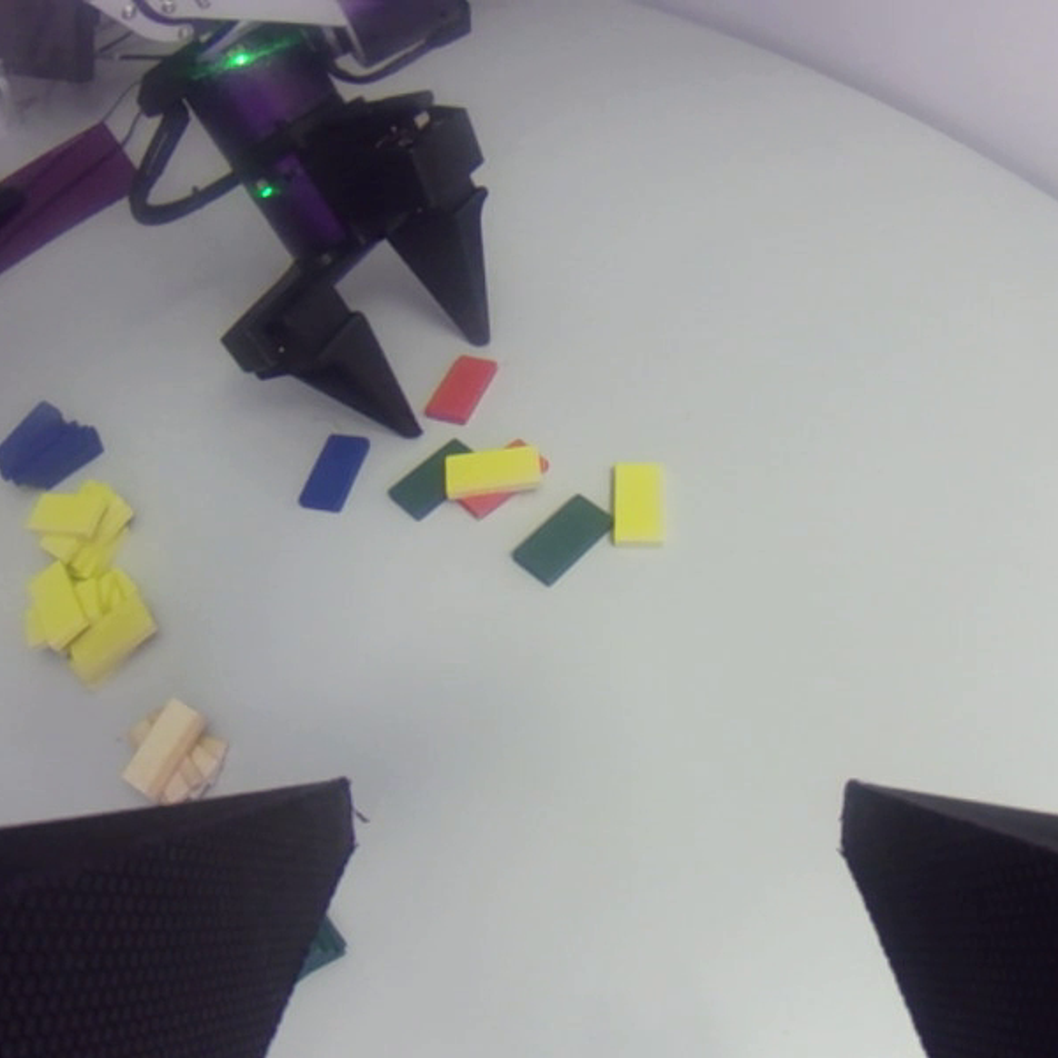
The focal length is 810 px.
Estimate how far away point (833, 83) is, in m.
0.612
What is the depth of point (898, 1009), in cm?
24.5
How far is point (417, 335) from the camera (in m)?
0.416
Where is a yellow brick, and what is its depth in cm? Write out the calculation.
Pixel: (492, 469)
Edges: (444, 478), (540, 465)
Size in pixels = sqrt((540 - 444)^2 + (478 - 465)^2) = 97 px
Actual size: about 4.3 cm
Depth = focal length * actual size / size in pixels = 810 * 4.3 / 97 = 35.9 cm
